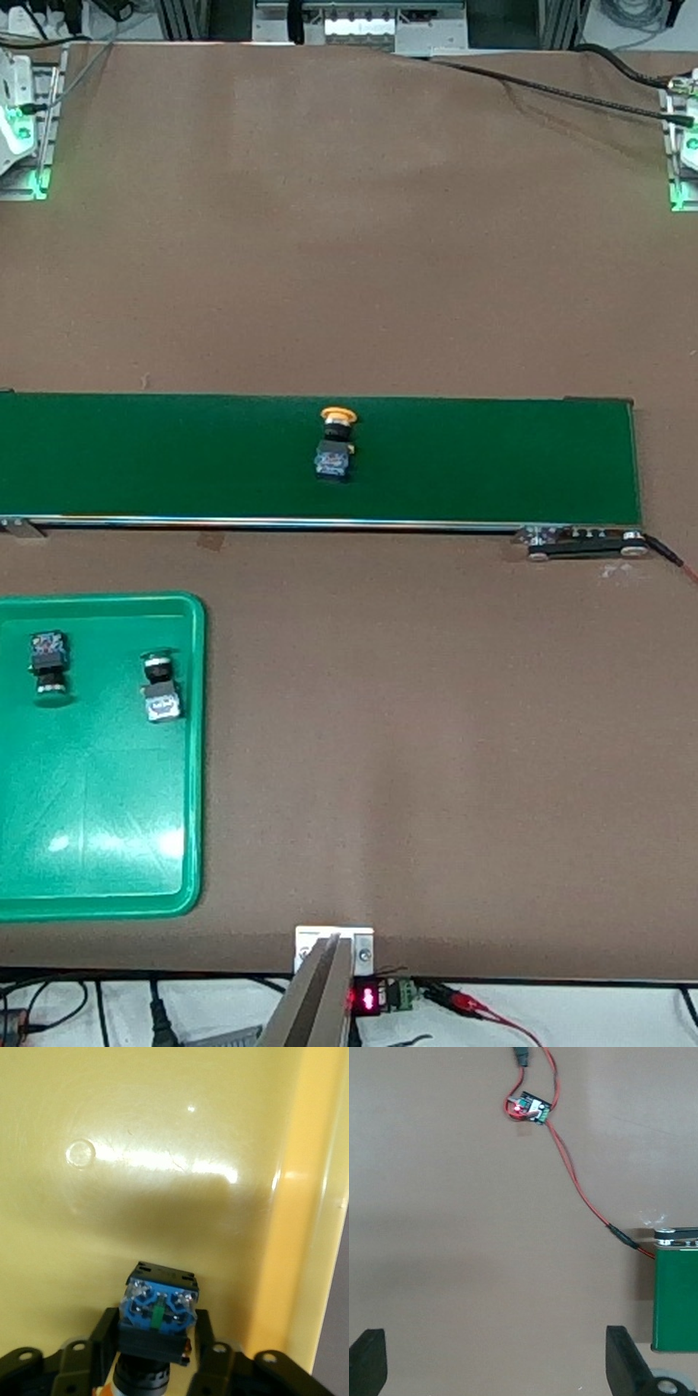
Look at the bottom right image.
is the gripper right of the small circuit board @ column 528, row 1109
no
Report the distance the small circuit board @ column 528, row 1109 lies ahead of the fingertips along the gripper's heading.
I'd say 41.6 cm.
